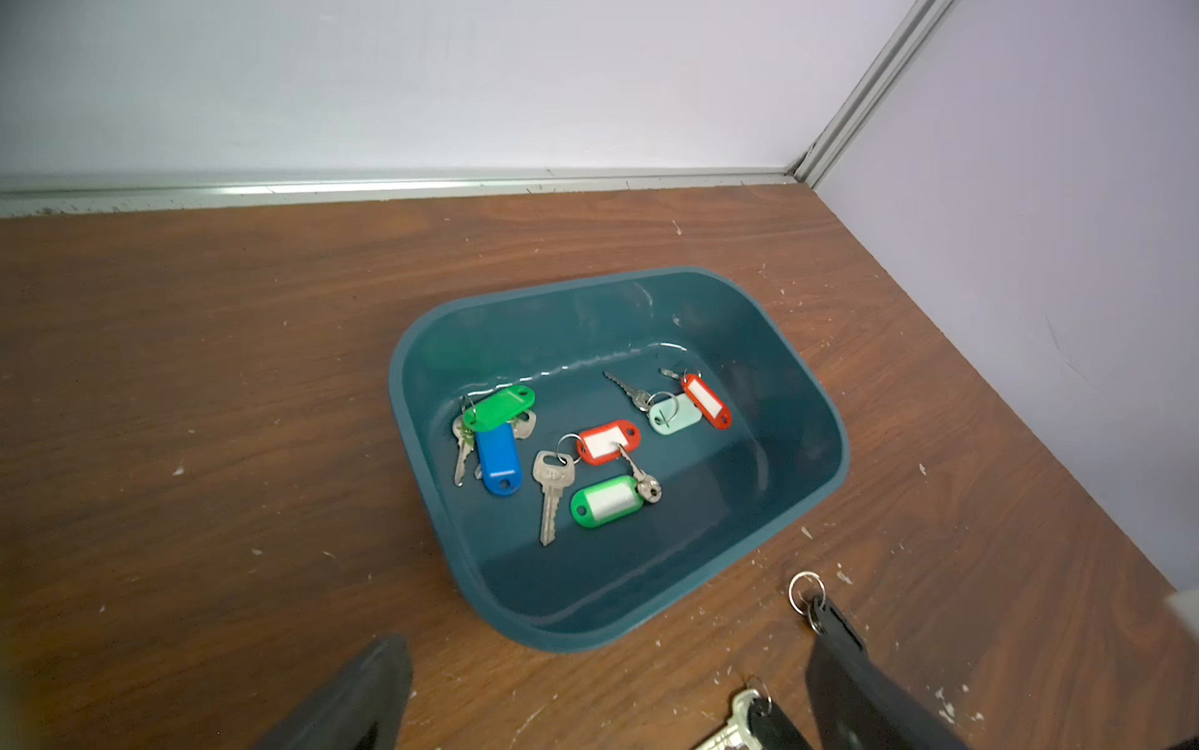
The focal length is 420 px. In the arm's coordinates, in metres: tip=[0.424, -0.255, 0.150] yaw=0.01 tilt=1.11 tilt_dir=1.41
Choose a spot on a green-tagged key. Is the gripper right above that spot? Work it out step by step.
Green-tagged key: at (506, 404)
Where the gripper would land: (509, 685)
Error right in the image ~ -0.021 m
Error up in the image ~ 0.135 m
Image right, in the arm's axes = (cos(yaw), sin(yaw)) = (cos(0.01), sin(0.01)) = (1.000, 0.010)
Image up, in the arm's axes = (-sin(yaw), cos(yaw)) = (-0.010, 1.000)
Move = error right * image right + error up * image up = -0.021 * (1.000, 0.010) + 0.135 * (-0.010, 1.000) = (-0.022, 0.135) m
Goal = tip + move = (0.424, -0.255) + (-0.022, 0.135) = (0.402, -0.120) m
Length of the move = sqrt((-0.022)**2 + 0.135**2) = 0.137 m
Lined up (within 0.02 m)? 0.137 >= 0.02, so no
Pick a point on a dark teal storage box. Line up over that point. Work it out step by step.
Dark teal storage box: at (568, 595)
Where the gripper would land: (509, 685)
Error right in the image ~ 0.027 m
Error up in the image ~ 0.039 m
Image right, in the arm's axes = (cos(yaw), sin(yaw)) = (cos(0.01), sin(0.01)) = (1.000, 0.010)
Image up, in the arm's axes = (-sin(yaw), cos(yaw)) = (-0.010, 1.000)
Move = error right * image right + error up * image up = 0.027 * (1.000, 0.010) + 0.039 * (-0.010, 1.000) = (0.027, 0.039) m
Goal = tip + move = (0.424, -0.255) + (0.027, 0.039) = (0.451, -0.216) m
Length of the move = sqrt(0.027**2 + 0.039**2) = 0.047 m
Lined up before moving (within 0.02 m)? 0.047 >= 0.02, so no
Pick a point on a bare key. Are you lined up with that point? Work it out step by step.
Bare key: at (556, 477)
Where the gripper would land: (509, 685)
Error right in the image ~ 0.016 m
Error up in the image ~ 0.099 m
Image right, in the arm's axes = (cos(yaw), sin(yaw)) = (cos(0.01), sin(0.01)) = (1.000, 0.010)
Image up, in the arm's axes = (-sin(yaw), cos(yaw)) = (-0.010, 1.000)
Move = error right * image right + error up * image up = 0.016 * (1.000, 0.010) + 0.099 * (-0.010, 1.000) = (0.015, 0.099) m
Goal = tip + move = (0.424, -0.255) + (0.015, 0.099) = (0.439, -0.156) m
Length of the move = sqrt(0.015**2 + 0.099**2) = 0.100 m
Lined up (within 0.02 m)? 0.100 >= 0.02, so no
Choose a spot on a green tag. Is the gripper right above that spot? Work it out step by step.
Green tag: at (606, 501)
Where the gripper would land: (509, 685)
Error right in the image ~ 0.046 m
Error up in the image ~ 0.088 m
Image right, in the arm's axes = (cos(yaw), sin(yaw)) = (cos(0.01), sin(0.01)) = (1.000, 0.010)
Image up, in the arm's axes = (-sin(yaw), cos(yaw)) = (-0.010, 1.000)
Move = error right * image right + error up * image up = 0.046 * (1.000, 0.010) + 0.088 * (-0.010, 1.000) = (0.045, 0.088) m
Goal = tip + move = (0.424, -0.255) + (0.045, 0.088) = (0.469, -0.167) m
Length of the move = sqrt(0.045**2 + 0.088**2) = 0.099 m
Lined up (within 0.02 m)? 0.099 >= 0.02, so no
